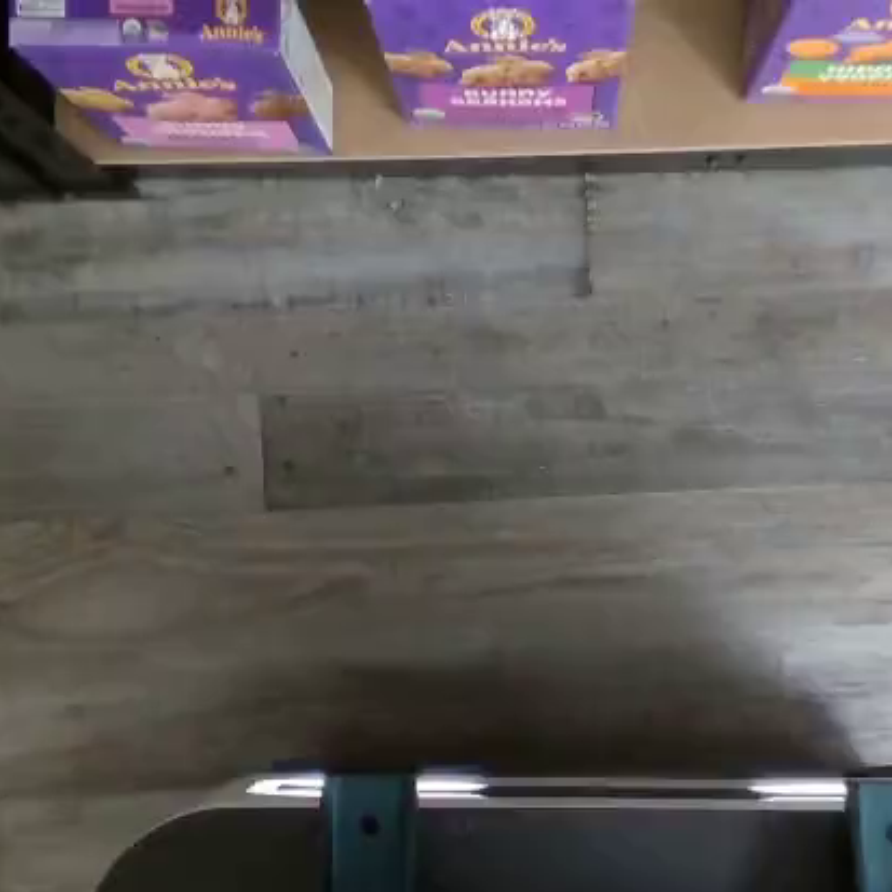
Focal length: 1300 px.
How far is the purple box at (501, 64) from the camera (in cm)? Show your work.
True size ≈ 13.6 cm
Edge pixels: (389, 64), (625, 64)
Apparent size = 625 − 389 = 236 px
Depth = focal length × true size ÷ apparent size = 1300 × 13.6 ÷ 236 = 74.9 cm
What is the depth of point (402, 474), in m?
0.934
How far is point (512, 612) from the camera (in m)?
0.931
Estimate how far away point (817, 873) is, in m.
0.597
